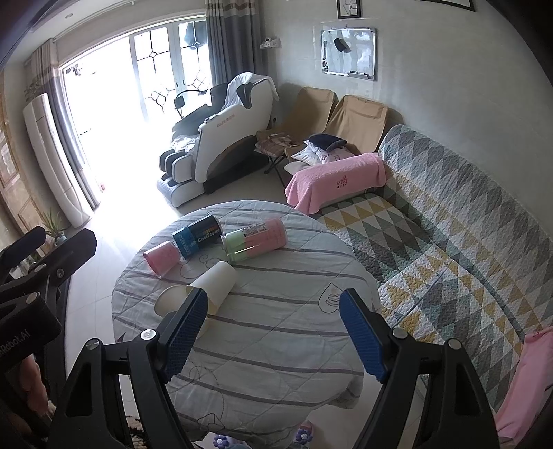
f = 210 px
In the depth comparison of pixel (262, 218) and pixel (109, 154), the closer one is pixel (262, 218).
The photo places pixel (171, 157) at a depth of 168 centimetres.
The straight-line distance between pixel (109, 154) and pixel (261, 234) is 301 centimetres.
The distance between the camera and pixel (308, 82) comes out to 166 centimetres.
